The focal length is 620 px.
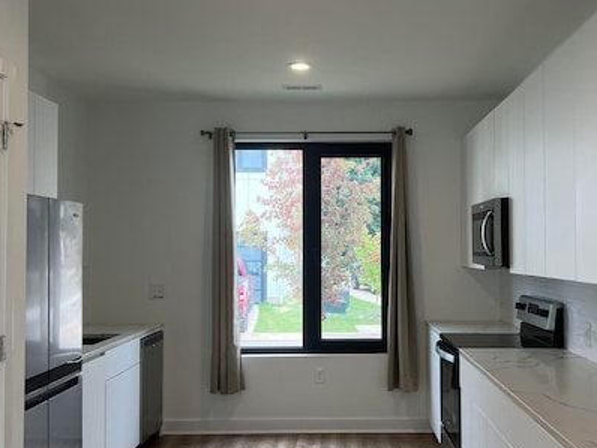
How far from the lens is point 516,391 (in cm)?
234

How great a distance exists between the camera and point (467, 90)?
177 inches

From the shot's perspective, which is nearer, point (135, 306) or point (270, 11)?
point (270, 11)

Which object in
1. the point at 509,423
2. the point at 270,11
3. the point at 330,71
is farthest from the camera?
the point at 330,71

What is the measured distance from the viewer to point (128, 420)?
413 centimetres

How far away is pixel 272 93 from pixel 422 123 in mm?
1205

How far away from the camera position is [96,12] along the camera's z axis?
3051 millimetres

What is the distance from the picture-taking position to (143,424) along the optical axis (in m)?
4.43

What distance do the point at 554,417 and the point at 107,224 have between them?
387 centimetres

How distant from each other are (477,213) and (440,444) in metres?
1.64

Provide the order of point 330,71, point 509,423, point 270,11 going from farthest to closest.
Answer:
point 330,71 → point 270,11 → point 509,423

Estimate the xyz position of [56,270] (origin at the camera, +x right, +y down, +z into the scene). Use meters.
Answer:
(-1.09, 0.21, 2.88)

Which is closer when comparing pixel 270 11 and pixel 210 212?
pixel 270 11

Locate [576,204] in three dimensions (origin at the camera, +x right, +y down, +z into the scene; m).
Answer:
(1.09, -0.08, 2.34)

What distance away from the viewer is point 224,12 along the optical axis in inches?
118

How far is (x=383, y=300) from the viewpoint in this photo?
4855mm

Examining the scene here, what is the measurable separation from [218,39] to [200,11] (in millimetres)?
412

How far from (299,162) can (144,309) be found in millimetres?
1682

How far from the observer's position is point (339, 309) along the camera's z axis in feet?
16.1

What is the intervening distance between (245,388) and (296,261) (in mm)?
1068

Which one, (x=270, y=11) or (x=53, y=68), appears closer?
(x=270, y=11)

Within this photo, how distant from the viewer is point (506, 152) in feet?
11.3

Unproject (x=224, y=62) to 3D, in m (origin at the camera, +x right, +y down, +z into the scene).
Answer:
(-0.45, -0.99, 3.82)
